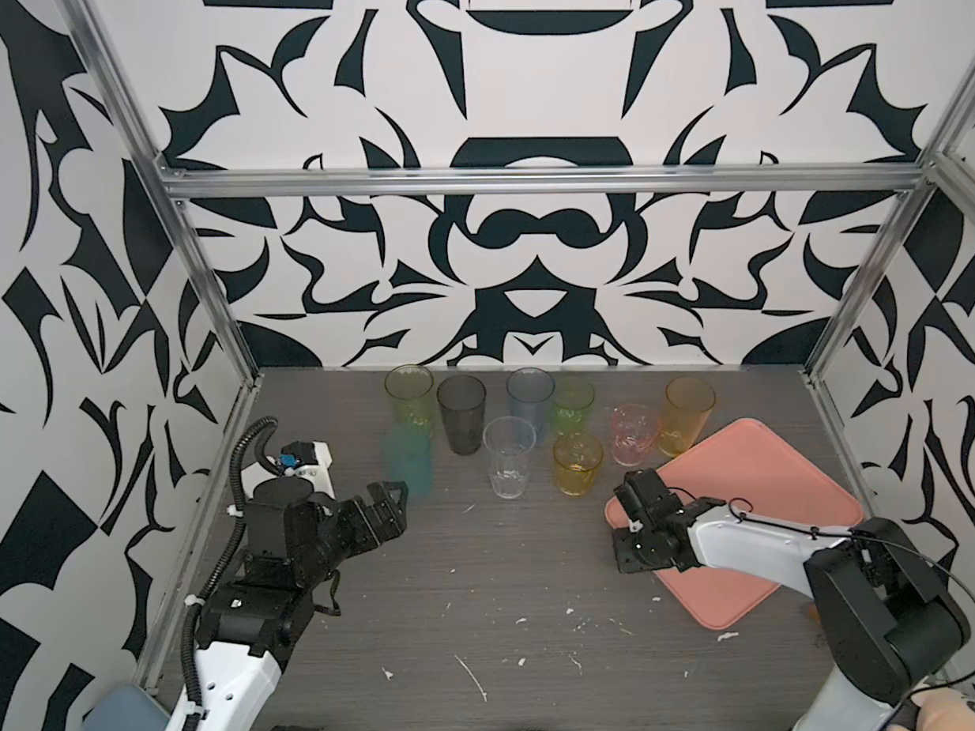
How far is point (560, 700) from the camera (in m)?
0.832
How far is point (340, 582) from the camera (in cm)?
68.3
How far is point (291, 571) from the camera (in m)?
0.568
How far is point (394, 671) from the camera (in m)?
0.857
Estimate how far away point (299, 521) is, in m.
0.576
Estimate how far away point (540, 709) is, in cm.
82.8
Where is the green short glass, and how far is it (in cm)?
(572, 397), 107.4 cm
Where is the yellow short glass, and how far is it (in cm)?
(576, 456), 104.6 cm
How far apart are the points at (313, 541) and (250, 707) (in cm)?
16.0
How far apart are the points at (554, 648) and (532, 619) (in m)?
0.054
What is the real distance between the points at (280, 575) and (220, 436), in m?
0.728
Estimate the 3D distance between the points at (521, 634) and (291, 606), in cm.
43.1
